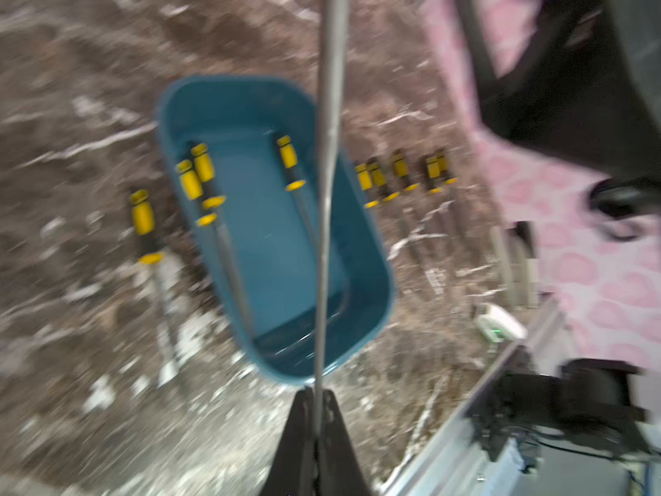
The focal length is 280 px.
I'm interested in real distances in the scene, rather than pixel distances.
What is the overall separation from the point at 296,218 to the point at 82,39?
0.792 ft

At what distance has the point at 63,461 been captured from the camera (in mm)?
168

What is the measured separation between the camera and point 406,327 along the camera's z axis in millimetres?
367

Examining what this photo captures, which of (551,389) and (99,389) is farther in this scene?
(551,389)

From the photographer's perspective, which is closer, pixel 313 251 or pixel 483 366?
pixel 313 251

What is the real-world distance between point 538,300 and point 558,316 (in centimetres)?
6.3

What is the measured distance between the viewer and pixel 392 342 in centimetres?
34.7

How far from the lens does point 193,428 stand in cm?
21.2

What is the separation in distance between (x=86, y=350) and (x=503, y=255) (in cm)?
60.7

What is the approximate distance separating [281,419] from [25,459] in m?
0.171

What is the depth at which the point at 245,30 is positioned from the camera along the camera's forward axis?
33.8 centimetres

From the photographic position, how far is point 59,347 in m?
0.179

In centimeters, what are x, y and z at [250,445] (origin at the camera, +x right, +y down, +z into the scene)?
(-6.8, 15.6, 23.1)

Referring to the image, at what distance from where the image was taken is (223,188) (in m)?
0.266

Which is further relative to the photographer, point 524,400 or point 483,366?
point 483,366

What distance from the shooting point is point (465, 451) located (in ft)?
1.223

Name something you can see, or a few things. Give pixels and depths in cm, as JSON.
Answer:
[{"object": "storage box", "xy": [270, 240], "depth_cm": 28.3}]

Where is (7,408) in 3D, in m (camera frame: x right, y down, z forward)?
(-0.200, 0.093, 0.159)
